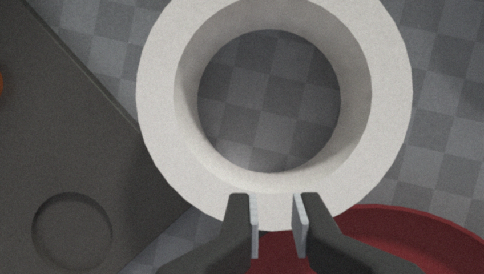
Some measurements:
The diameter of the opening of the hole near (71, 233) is 4.5 centimeters.
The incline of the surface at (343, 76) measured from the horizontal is 90 deg.
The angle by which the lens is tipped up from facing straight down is 4 deg.
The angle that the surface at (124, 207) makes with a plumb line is 90 deg.
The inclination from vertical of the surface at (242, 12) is 0 deg.
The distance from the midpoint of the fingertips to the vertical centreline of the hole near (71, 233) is 10.9 centimeters.
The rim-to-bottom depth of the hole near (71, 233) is 0.4 centimeters.
